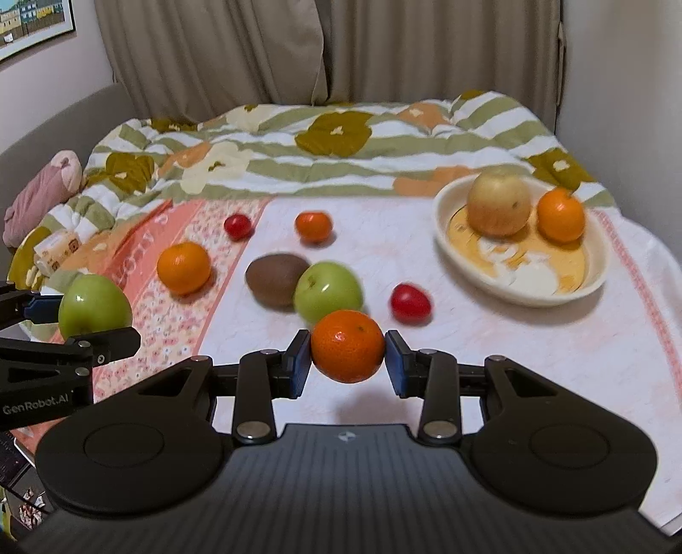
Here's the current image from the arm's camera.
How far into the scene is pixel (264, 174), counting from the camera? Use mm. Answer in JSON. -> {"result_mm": 829}
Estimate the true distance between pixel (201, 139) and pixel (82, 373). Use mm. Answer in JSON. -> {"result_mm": 1327}
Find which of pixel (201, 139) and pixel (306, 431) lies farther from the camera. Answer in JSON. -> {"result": "pixel (201, 139)"}
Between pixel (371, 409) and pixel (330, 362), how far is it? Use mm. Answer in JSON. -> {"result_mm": 105}
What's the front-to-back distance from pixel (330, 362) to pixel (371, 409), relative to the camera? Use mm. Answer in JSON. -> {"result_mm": 81}
